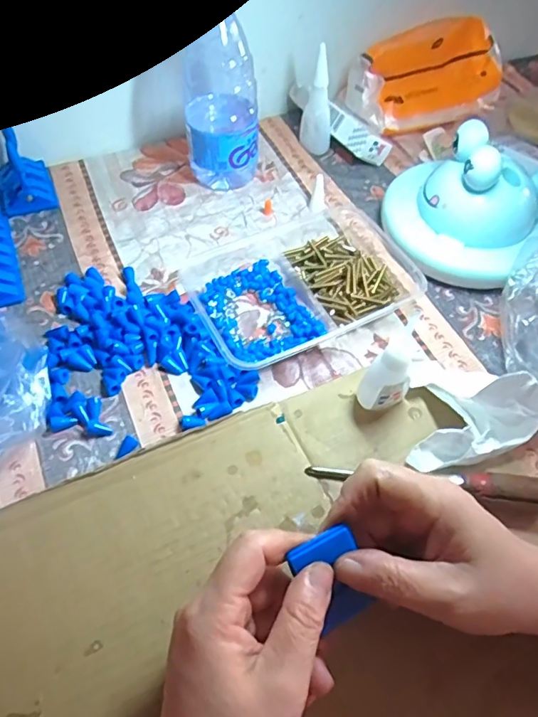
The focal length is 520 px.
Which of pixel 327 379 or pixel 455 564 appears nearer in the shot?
pixel 455 564

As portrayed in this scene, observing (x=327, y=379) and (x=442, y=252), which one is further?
(x=442, y=252)

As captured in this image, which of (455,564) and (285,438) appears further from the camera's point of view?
(285,438)

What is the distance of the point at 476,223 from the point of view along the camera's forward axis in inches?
16.20

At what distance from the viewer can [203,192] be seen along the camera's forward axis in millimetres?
497

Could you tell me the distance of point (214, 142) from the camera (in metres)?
0.457

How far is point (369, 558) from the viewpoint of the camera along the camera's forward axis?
247 mm

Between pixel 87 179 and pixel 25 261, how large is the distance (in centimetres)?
11.8

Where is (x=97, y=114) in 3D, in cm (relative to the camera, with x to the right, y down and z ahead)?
(-17.1, -24.3, 51.5)

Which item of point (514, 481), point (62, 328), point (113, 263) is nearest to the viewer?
point (514, 481)

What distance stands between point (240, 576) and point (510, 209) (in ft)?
1.135

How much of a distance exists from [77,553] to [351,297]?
0.262m

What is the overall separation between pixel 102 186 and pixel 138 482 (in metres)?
0.310

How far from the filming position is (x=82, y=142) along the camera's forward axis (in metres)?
0.527

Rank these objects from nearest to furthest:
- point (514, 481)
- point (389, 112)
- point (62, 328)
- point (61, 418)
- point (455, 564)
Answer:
point (455, 564) → point (514, 481) → point (61, 418) → point (62, 328) → point (389, 112)

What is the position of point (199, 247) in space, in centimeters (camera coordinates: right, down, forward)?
(-6.1, -9.7, 45.4)

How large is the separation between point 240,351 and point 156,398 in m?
0.069

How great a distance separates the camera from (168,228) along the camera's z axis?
1.527 ft

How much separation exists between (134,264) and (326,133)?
240 millimetres

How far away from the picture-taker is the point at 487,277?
0.414 metres

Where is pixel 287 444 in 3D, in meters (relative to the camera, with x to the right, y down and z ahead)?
(0.012, 0.057, 0.345)

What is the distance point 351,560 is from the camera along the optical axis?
247mm

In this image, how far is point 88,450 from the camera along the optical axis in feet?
1.114
